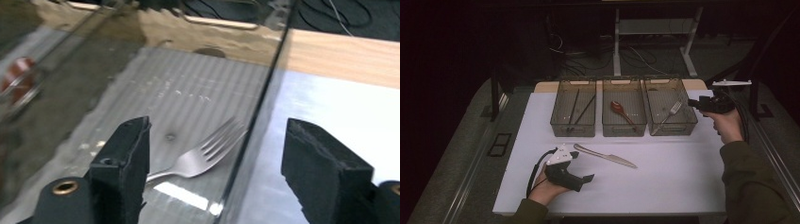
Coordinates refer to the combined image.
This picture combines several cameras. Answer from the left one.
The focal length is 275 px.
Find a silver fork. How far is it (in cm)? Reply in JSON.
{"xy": [204, 155], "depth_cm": 22.2}
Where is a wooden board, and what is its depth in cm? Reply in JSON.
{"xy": [377, 60], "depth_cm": 26.8}
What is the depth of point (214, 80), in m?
0.28
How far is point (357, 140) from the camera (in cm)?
21.4
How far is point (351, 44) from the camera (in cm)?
28.9
